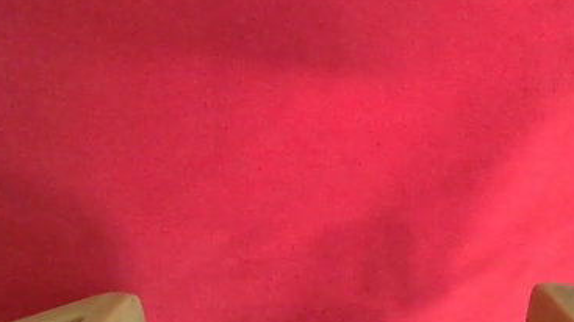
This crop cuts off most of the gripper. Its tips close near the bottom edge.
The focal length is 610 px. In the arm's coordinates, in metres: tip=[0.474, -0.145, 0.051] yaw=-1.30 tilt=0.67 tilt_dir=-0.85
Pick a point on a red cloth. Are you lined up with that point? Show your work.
Red cloth: at (319, 39)
Going straight down, the gripper lands at: (247, 249)
Gap right in the image ≈ 0.015 m
Gap up in the image ≈ 0.039 m
Image right, in the arm's axes = (cos(yaw), sin(yaw)) = (cos(-1.30), sin(-1.30)) = (0.267, -0.964)
Image up, in the arm's axes = (-sin(yaw), cos(yaw)) = (0.964, 0.267)
Move = gap right × image right + gap up × image up = 0.015 × (0.267, -0.964) + 0.039 × (0.964, 0.267) = (0.042, -0.004) m
Target = tip + move = (0.474, -0.145) + (0.042, -0.004) = (0.516, -0.149) m
Distance to move = √(0.042² + (-0.004)²) = 0.042 m
Lined up (within 0.02 m)? 0.042 ≥ 0.02, so no
